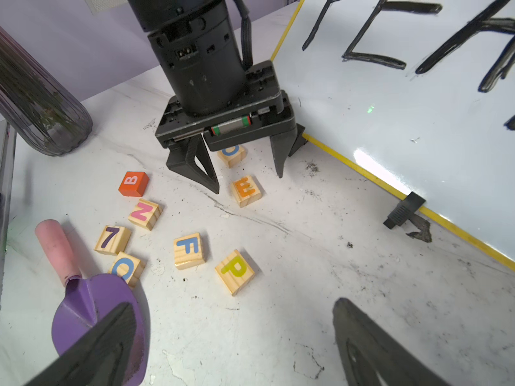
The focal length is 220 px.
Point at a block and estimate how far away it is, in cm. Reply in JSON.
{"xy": [235, 271], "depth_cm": 21.5}
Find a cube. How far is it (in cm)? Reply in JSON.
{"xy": [187, 245], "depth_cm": 23.6}
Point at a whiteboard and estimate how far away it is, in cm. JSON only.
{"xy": [415, 126], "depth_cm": 21.2}
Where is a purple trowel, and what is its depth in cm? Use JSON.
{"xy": [93, 295], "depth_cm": 21.1}
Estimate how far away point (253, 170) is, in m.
0.295
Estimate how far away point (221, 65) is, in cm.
14.3
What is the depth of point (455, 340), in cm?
17.5
